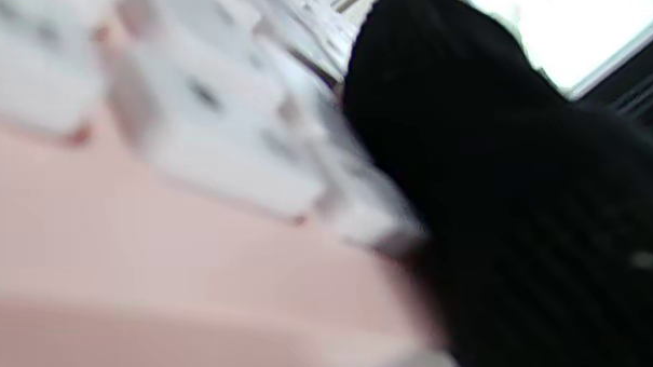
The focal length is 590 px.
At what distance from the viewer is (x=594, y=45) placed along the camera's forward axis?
3.56m

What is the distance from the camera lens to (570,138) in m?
0.07

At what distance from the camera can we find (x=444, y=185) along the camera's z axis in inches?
3.03

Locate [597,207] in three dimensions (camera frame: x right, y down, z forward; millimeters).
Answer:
(26, 3, 67)

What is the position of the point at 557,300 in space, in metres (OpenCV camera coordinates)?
(0.022, 0.012, 0.064)

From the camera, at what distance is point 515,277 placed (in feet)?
0.22

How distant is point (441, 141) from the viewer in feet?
0.26

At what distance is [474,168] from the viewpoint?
0.07 m

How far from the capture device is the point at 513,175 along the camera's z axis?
0.236ft

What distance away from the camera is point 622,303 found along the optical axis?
0.203 ft

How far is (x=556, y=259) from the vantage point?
0.215ft
